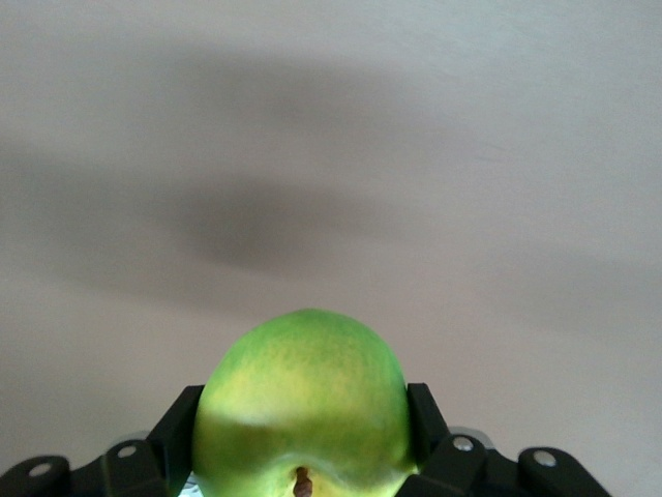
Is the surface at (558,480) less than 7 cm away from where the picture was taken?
no

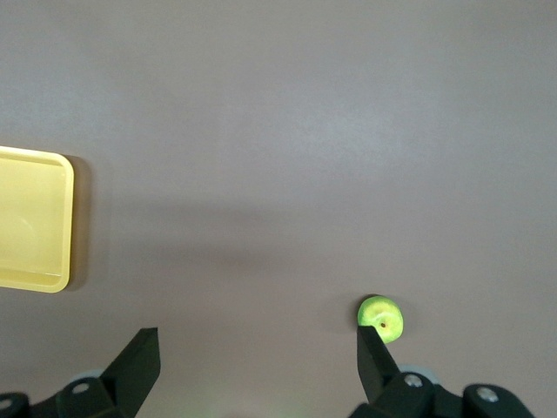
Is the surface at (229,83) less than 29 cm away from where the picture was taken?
no

